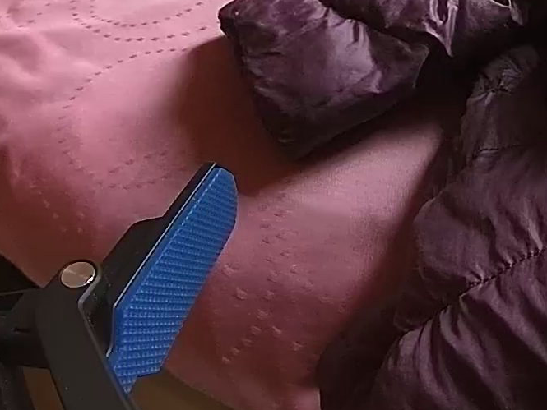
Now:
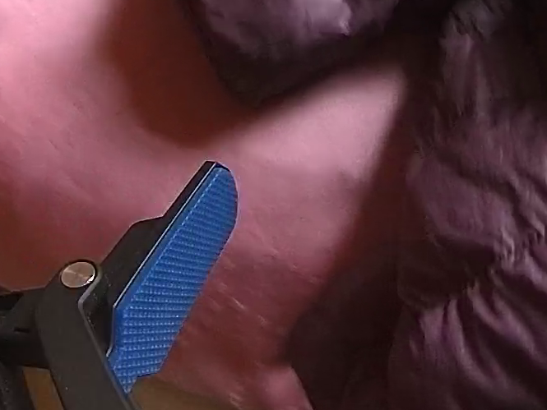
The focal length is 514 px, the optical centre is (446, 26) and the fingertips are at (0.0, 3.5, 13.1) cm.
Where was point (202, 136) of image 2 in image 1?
[256, 187]
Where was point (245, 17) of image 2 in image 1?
[285, 81]
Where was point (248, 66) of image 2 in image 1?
[288, 124]
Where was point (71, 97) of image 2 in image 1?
[144, 151]
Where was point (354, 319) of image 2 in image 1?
[366, 342]
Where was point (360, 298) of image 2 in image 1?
[374, 324]
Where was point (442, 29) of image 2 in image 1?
[472, 89]
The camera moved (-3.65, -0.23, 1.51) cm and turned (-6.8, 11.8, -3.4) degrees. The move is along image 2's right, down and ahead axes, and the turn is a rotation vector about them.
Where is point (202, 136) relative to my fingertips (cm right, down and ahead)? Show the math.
Same point in image 1: (256, 187)
Lens distortion: large, but it has little effect on this depth
With the camera's turn undone = (256, 187) rotated by (6.8, -11.8, 3.4) degrees = (123, 120)
Parallax in x = 123 - 202 = -79 px
Pixels from centre = 123 - 446 = -323 px
Depth = (focal length × move right - pixels from centre × move ahead) / parallax = (514 × (-3.65) - (-323) × 1.51) / (-79) = (-1876.1 - (-487.73)) / (-79) = -1388.37 / (-79) = 17.6 cm
Right of the camera ≈ -9.3 cm
Down from the camera ≈ 4.2 cm
From the fingertips = (right, down, depth) - fingertips = (-9.3, 4.2, 17.6) - (0.0, 3.5, 13.1) = (-9.3, 0.7, 4.5) cm
Between the fingers? no
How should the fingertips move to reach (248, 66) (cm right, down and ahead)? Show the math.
Same point in image 1: (288, 124)
Lens distortion: large, but it has little effect on this depth
With the camera's turn undone = (288, 124) rotated by (6.8, -11.8, 3.4) degrees = (162, 54)
Parallax in x = 162 - 248 = -86 px
Pixels from centre = 162 - 446 = -284 px
Depth = (focal length × move right - pixels from centre × move ahead) / parallax = (514 × (-3.65) - (-284) × 1.51) / (-86) = (-1876.1 - (-428.84)) / (-86) = -1447.26 / (-86) = 16.8 cm
Right of the camera ≈ -6.9 cm
Down from the camera ≈ 1.4 cm
From the fingertips = (right, down, depth) - fingertips = (-6.9, 1.4, 16.8) - (0.0, 3.5, 13.1) = (-6.9, -2.1, 3.7) cm
Between the fingers? no
